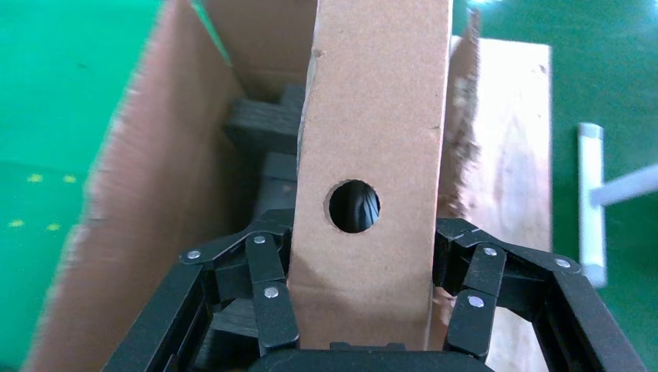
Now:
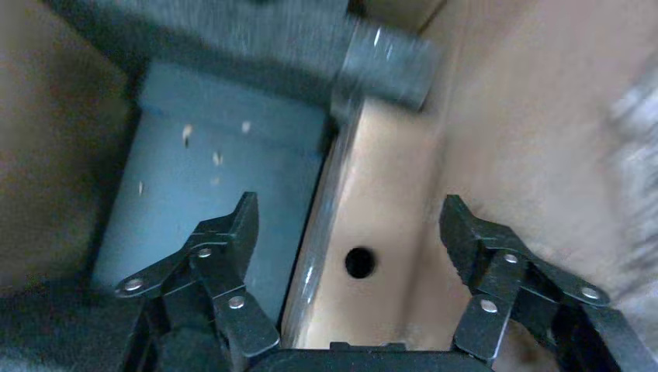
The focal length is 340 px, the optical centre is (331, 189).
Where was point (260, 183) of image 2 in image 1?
hidden
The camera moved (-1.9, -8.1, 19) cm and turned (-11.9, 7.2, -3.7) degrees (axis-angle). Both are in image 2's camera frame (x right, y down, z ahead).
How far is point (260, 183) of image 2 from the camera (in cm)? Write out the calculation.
Match in image 1: hidden, so can't triangulate
Estimated depth ≈ 30.1 cm
